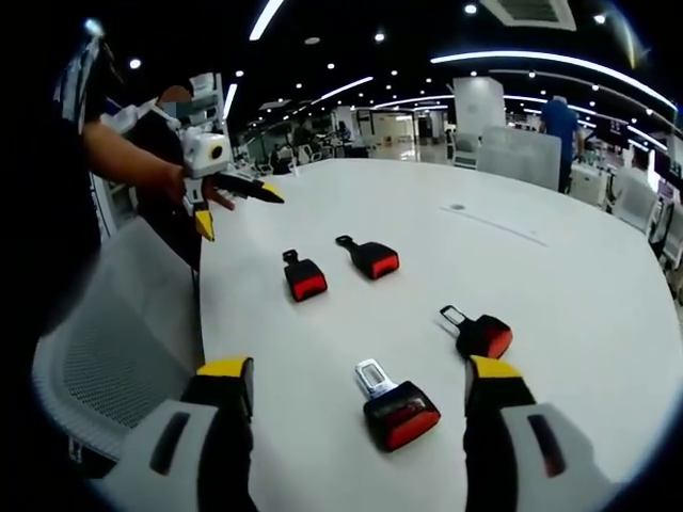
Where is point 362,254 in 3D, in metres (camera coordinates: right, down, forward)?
(0.019, -0.010, 0.329)

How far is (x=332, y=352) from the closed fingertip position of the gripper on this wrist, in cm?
10.6

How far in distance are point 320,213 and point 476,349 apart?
509mm

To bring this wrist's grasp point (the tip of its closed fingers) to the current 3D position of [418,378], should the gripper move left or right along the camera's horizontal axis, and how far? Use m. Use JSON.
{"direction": "right", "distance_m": 0.060}

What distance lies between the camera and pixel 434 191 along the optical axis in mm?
657

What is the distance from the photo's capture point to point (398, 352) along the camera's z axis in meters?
0.212

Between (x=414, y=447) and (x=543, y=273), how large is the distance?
325 millimetres

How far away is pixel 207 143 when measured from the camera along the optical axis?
257 mm

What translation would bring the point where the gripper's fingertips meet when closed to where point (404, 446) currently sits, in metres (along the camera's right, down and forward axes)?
(0.040, 0.084, 0.004)

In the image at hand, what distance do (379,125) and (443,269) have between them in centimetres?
621.6

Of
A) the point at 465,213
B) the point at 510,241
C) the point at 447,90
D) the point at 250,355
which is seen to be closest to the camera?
the point at 250,355

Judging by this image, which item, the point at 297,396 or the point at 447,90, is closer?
the point at 297,396

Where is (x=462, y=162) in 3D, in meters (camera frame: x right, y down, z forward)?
(1.426, -1.247, 2.394)

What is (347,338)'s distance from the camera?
237mm

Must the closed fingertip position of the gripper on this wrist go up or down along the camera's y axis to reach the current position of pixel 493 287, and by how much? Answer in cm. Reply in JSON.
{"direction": "up", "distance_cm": 2.6}

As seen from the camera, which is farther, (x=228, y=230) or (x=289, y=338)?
(x=228, y=230)

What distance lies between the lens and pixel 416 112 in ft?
16.149

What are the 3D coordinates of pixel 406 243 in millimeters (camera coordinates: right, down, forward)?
(102, -32, 397)

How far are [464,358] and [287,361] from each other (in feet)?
0.601

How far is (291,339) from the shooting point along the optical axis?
24.3 cm

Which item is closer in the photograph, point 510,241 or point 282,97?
point 510,241

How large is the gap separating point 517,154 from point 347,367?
115.2 centimetres

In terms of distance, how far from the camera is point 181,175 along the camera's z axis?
0.276 meters

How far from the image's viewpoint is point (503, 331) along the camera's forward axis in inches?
6.69

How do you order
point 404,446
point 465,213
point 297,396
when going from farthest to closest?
point 465,213, point 297,396, point 404,446

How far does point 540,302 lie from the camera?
221 mm

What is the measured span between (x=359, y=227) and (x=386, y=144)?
5928mm
